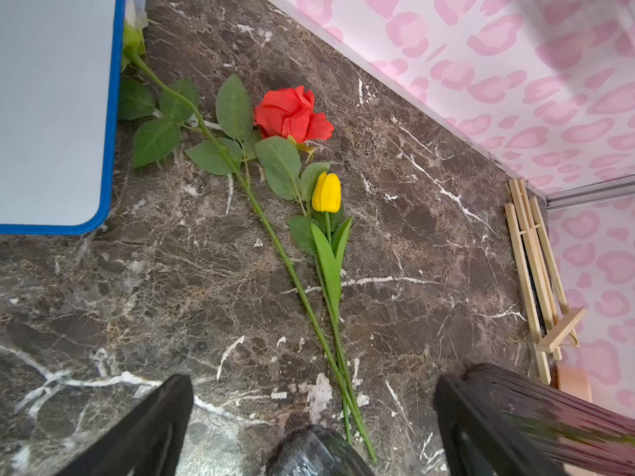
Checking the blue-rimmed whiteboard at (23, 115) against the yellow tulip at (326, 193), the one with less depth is the blue-rimmed whiteboard.
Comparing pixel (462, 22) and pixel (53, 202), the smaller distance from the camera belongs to pixel (53, 202).
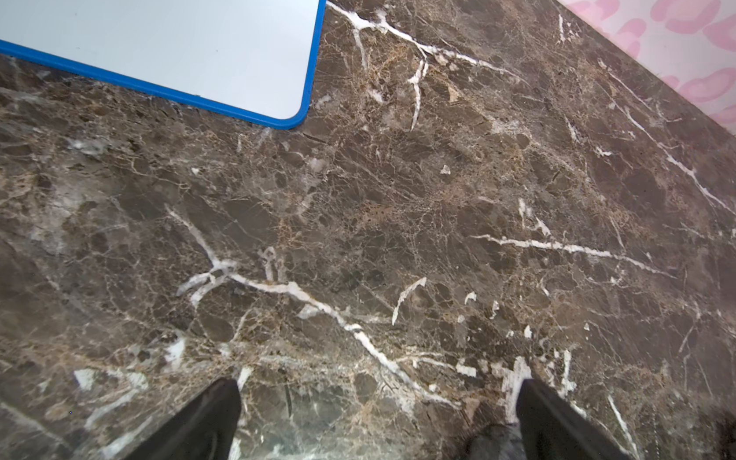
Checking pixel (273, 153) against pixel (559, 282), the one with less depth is pixel (273, 153).
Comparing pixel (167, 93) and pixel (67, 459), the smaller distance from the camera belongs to pixel (67, 459).
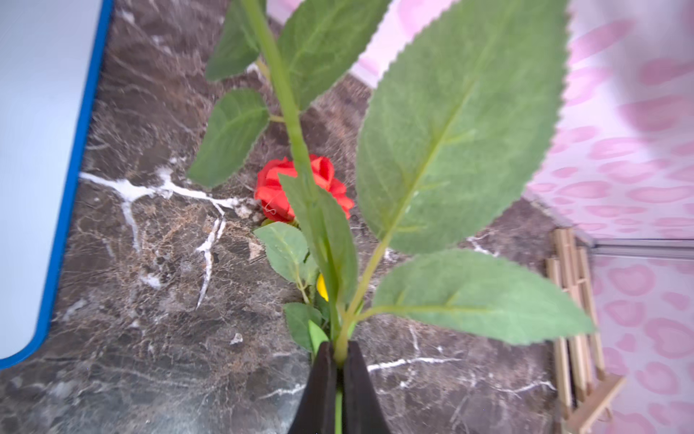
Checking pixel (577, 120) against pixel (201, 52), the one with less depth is pixel (201, 52).
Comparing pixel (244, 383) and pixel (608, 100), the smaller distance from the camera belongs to pixel (244, 383).
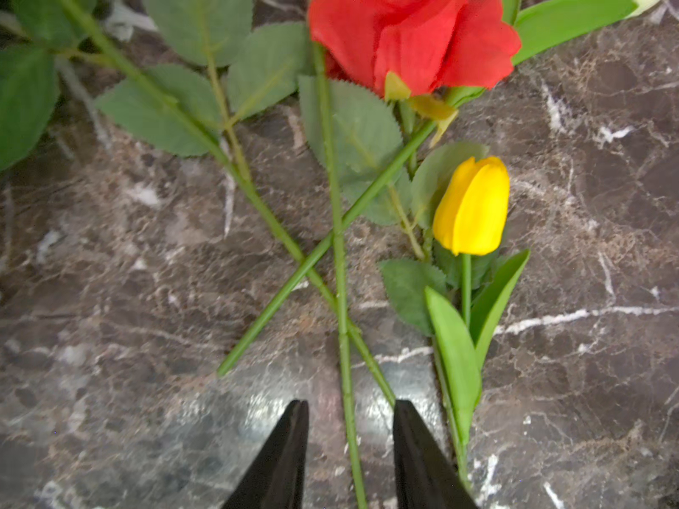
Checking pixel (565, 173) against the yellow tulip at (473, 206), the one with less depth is the yellow tulip at (473, 206).
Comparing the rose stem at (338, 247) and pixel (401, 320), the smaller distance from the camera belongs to the rose stem at (338, 247).
